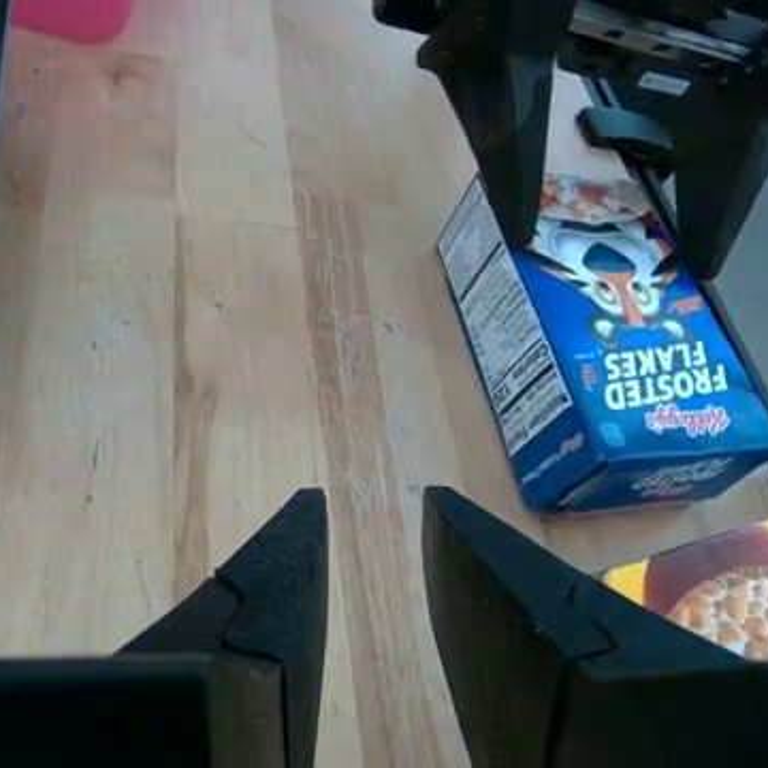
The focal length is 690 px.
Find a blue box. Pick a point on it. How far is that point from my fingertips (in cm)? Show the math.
Where the fingertips would meet: pixel (370, 512), depth ≈ 11.0 cm
Blue box: pixel (638, 427), depth ≈ 20.5 cm
Ahead = object depth − fingertip depth = 20.5 − 11.0 = 9.5 cm
Right of the fingertips ≈ 8.9 cm
Down from the fingertips ≈ -0.8 cm
Total distance = √(ahead² + right² + down²) = √(9.5² + 8.9² + (-0.8)²) = 13.0 cm
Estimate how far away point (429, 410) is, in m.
0.239
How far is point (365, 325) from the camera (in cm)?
25.2
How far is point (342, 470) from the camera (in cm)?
21.7
